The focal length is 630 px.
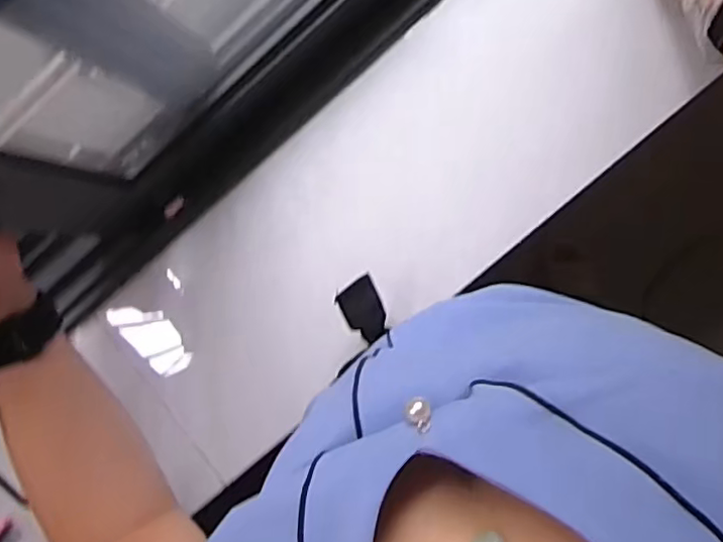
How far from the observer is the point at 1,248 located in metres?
0.381

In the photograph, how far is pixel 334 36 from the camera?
486mm

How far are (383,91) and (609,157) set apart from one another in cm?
18.7

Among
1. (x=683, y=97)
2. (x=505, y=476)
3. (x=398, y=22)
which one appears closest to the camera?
(x=505, y=476)

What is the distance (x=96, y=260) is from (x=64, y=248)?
2.7 centimetres

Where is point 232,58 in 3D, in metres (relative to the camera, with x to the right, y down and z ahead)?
(-0.097, -0.161, 0.478)

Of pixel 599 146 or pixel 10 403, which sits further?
pixel 599 146

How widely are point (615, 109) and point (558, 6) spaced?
3.73 inches

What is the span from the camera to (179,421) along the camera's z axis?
22.03 inches

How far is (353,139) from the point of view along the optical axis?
0.512 meters

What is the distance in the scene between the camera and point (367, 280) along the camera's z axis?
0.469 m

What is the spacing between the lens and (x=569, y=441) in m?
0.225

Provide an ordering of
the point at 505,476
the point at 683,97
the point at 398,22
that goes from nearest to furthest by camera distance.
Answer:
the point at 505,476, the point at 683,97, the point at 398,22

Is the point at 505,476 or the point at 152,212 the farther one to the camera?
the point at 152,212

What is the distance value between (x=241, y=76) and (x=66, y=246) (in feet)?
0.720

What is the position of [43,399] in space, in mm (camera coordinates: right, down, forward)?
(-197, 80, 397)

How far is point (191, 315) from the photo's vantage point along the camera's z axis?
0.555m

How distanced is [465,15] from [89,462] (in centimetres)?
43.1

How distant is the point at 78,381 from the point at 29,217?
21.2cm

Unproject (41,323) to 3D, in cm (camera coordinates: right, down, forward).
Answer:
(-20.2, 3.3, 40.4)

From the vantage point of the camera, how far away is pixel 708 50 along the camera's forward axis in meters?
0.426

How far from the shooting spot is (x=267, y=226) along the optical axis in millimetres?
525

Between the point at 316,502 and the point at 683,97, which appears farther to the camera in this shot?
the point at 683,97
